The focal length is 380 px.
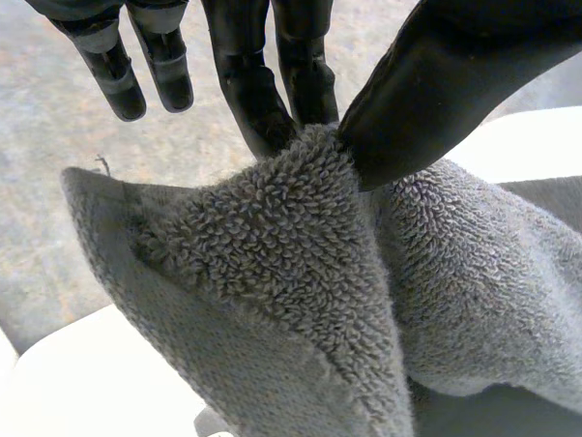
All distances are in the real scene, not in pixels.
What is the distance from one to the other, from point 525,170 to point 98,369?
2.339 feet

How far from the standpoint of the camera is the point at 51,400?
17.06 inches

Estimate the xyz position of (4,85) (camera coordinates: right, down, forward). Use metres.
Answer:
(-0.421, -0.196, 0.551)

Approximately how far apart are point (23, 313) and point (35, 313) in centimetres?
1.6

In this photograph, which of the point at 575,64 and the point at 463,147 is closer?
the point at 463,147

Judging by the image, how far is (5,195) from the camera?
0.572 metres

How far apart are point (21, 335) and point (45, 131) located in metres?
0.329

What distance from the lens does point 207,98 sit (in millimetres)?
681

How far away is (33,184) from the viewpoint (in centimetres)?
58.6

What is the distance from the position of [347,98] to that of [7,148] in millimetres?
617

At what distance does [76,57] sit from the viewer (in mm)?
584

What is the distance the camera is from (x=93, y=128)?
1.999ft

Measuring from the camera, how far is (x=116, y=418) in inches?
14.41

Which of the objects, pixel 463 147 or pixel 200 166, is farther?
pixel 463 147

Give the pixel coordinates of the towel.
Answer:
[289, 263]

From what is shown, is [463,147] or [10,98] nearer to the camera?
[10,98]

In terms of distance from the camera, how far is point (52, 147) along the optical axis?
58.9cm

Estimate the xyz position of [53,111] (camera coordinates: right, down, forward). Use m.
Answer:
(-0.368, -0.166, 0.583)
